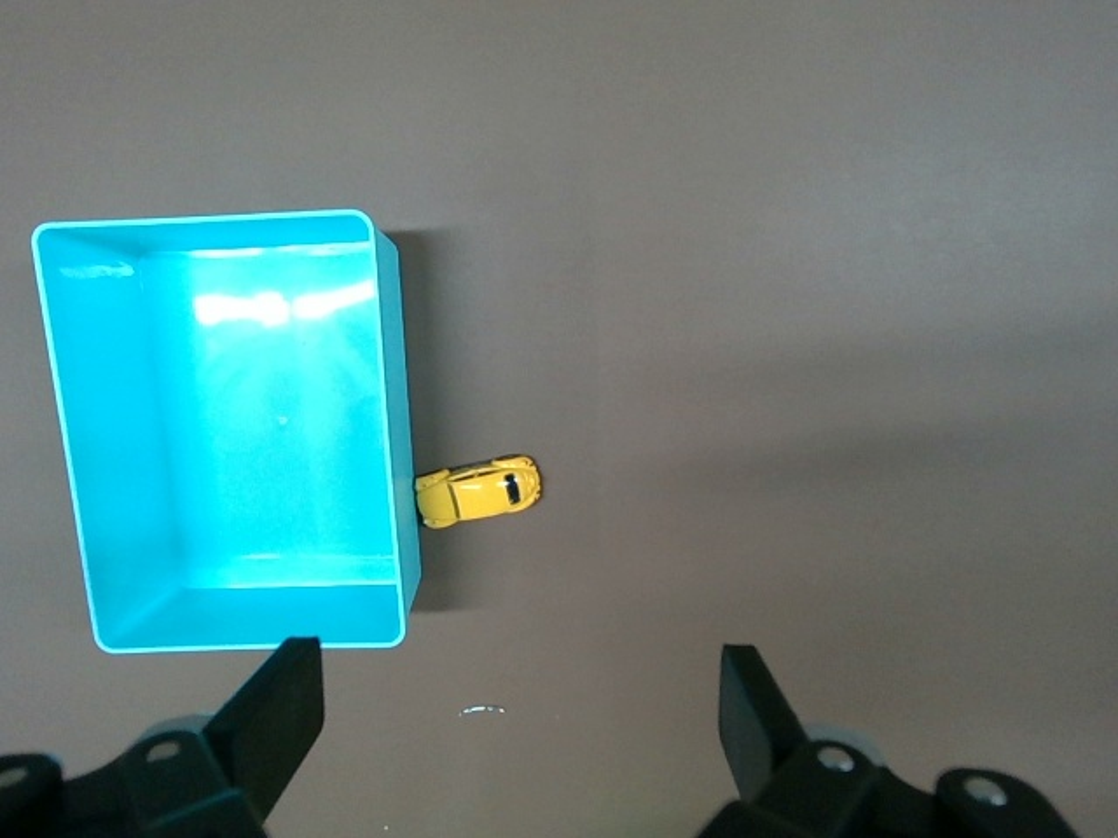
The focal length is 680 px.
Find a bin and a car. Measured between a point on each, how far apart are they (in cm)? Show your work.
Bin: pixel (226, 426), depth: about 58.7 cm
Car: pixel (477, 494), depth: about 56.3 cm
Difference across the image: about 23.0 cm
Depth difference = 58.7 - 56.3 = 2.4 cm
Distance = sqrt(difference across the image^2 + depth difference^2) = sqrt(23.0^2 + 2.4^2) = 23.1 cm
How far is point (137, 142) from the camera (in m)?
0.55
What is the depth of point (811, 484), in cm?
59.0
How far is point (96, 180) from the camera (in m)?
0.55
